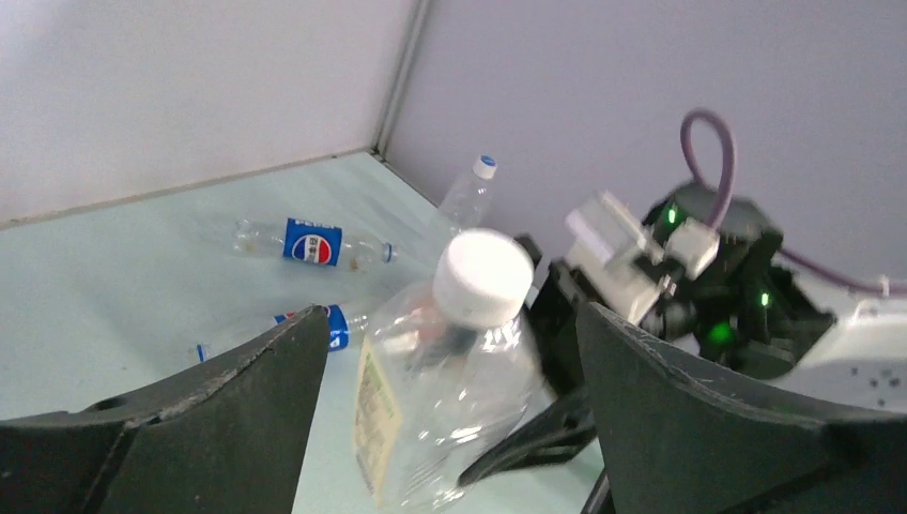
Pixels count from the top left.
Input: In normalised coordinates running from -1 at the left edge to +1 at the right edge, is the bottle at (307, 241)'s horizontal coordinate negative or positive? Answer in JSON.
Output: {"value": "negative"}
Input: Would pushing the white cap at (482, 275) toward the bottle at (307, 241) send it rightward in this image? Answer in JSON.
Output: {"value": "no"}
